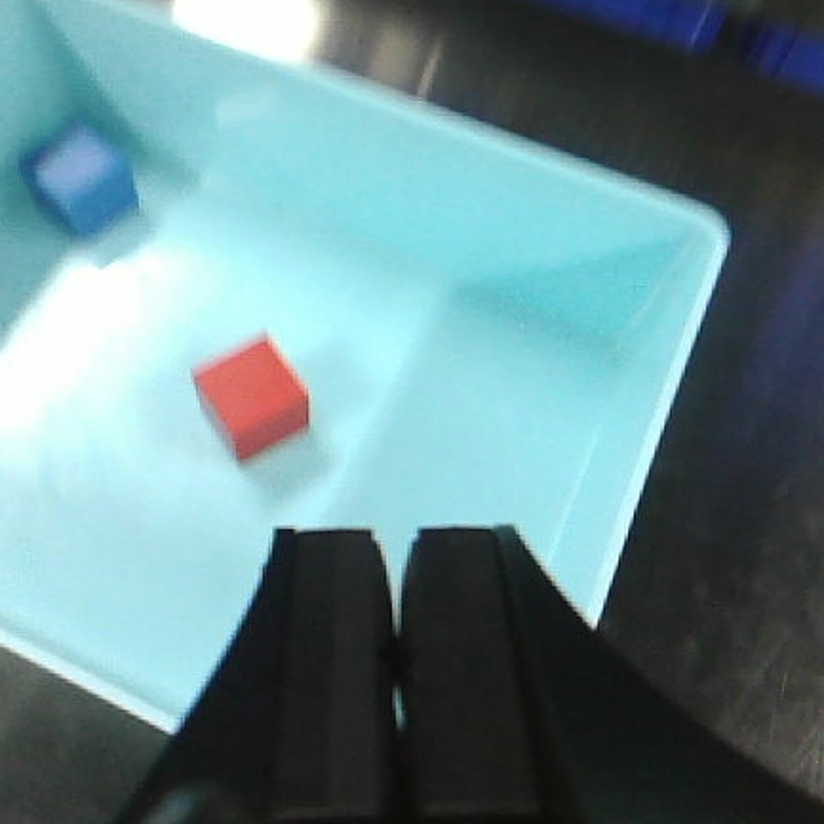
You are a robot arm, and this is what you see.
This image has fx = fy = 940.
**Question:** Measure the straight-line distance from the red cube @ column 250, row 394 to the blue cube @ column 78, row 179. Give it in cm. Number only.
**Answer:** 13.8

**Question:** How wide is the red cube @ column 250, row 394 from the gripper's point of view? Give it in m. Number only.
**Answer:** 0.038

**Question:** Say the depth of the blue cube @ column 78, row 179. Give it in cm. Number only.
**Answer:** 43.0

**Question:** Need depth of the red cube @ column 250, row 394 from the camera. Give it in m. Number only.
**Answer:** 0.377

